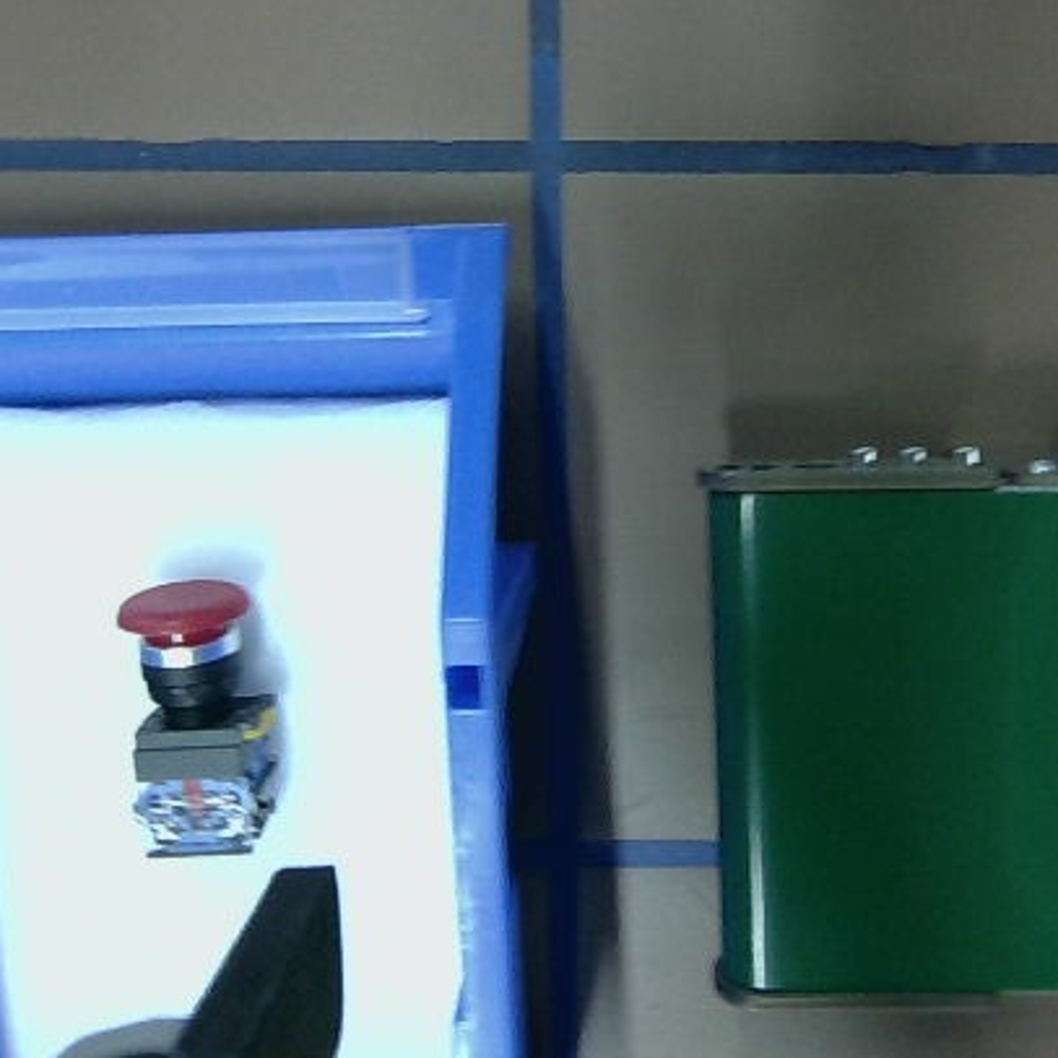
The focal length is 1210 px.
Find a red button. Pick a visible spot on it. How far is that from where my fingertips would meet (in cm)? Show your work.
Where the fingertips would meet: at (719, 889), depth ≈ 16.0 cm
Red button: at (178, 614), depth ≈ 34.5 cm
Ahead = object depth − fingertip depth = 34.5 − 16.0 = 18.5 cm
Right of the fingertips ≈ -14.1 cm
Down from the fingertips ≈ -1.2 cm
Total distance = √(ahead² + right² + down²) = √(18.5² + (-14.1)² + (-1.2)²) = 23.3 cm
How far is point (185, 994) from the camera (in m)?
0.392
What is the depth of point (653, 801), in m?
0.418
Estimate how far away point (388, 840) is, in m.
0.385
